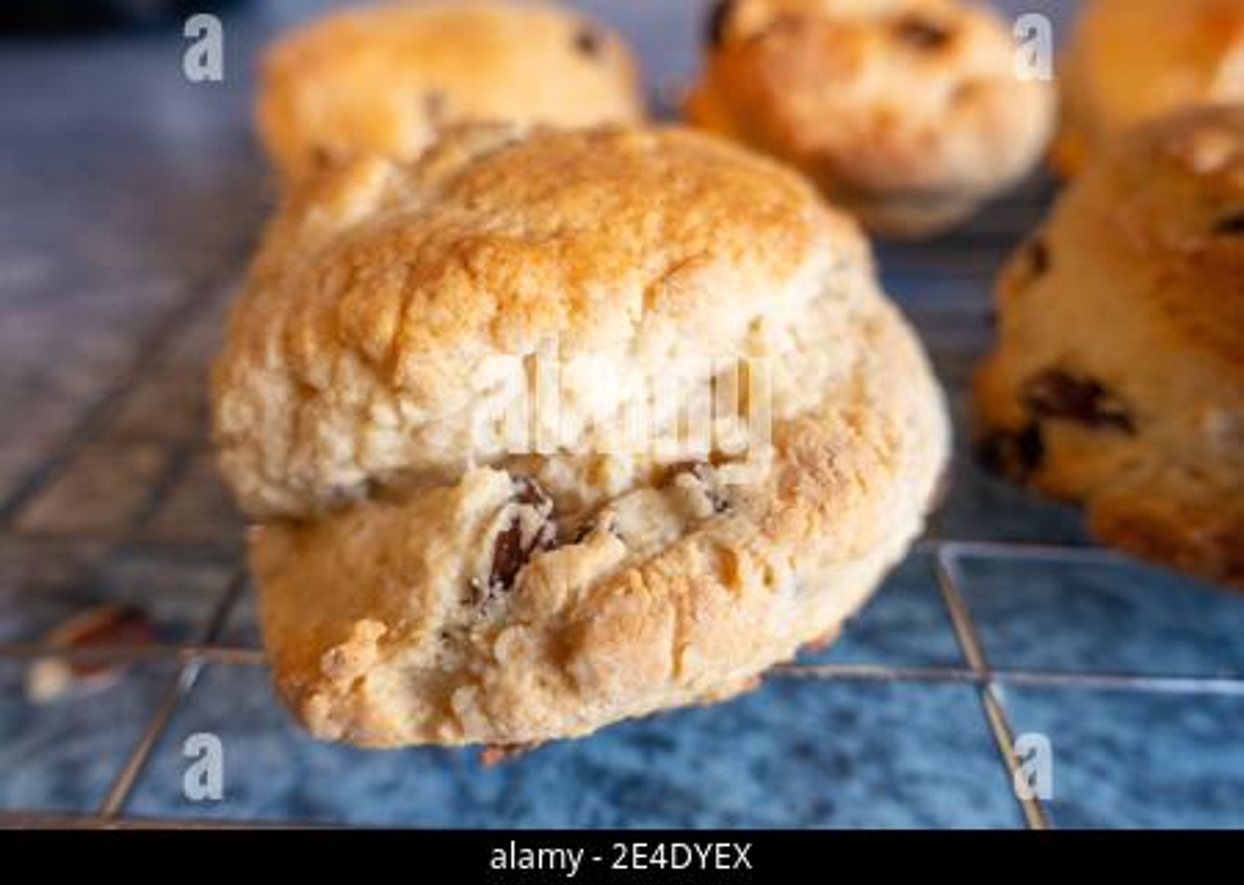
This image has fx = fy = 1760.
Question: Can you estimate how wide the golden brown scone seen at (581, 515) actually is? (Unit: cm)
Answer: A grasp on the golden brown scone seen at (581, 515) requires a jaw opening of about 6.3 cm.

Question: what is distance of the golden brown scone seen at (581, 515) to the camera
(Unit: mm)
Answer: From the lens, the golden brown scone seen at (581, 515) is about 158 mm away.

